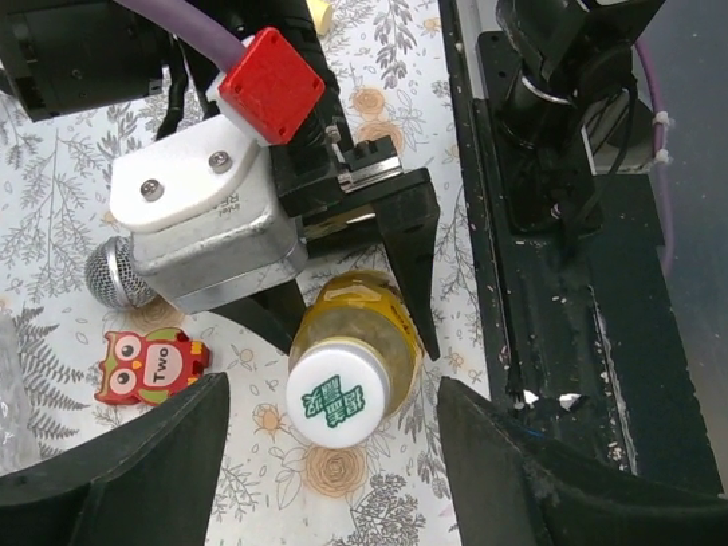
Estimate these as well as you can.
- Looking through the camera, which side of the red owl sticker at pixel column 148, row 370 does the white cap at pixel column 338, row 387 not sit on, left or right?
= left
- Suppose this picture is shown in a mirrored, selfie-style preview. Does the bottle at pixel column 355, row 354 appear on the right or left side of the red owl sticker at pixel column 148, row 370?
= left
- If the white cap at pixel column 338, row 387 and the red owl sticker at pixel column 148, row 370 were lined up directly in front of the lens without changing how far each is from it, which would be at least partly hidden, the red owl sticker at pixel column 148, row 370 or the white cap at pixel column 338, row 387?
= the red owl sticker
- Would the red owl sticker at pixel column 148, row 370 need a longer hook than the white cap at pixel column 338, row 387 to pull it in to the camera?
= yes
